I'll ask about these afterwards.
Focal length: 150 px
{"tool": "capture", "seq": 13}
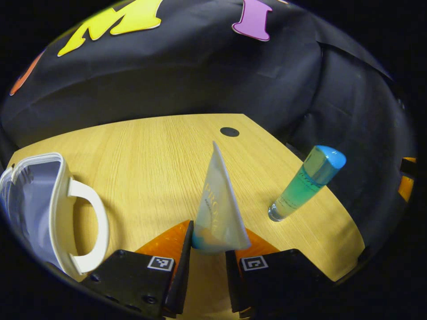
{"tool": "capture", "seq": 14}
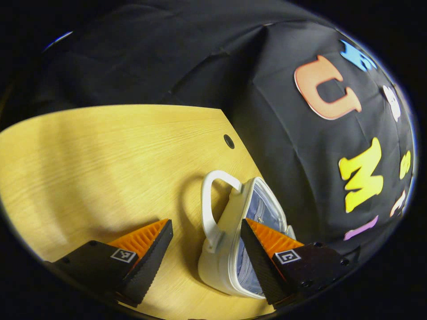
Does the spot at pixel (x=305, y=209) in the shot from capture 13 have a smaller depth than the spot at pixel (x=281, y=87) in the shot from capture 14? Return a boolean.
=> True
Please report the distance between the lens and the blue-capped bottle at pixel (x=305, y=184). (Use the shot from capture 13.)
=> About 13.1 centimeters
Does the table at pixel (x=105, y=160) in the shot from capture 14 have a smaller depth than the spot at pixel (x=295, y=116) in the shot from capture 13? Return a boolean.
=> True
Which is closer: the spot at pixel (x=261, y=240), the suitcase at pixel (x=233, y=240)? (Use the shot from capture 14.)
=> The spot at pixel (x=261, y=240)
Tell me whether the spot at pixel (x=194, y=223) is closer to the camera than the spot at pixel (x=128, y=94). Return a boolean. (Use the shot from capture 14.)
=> True
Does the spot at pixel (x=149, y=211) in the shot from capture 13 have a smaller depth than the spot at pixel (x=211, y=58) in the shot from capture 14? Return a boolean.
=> True
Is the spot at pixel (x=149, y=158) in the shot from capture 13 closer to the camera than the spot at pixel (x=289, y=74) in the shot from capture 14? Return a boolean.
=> True
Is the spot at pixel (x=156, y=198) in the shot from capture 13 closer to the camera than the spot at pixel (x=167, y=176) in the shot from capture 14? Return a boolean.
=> False
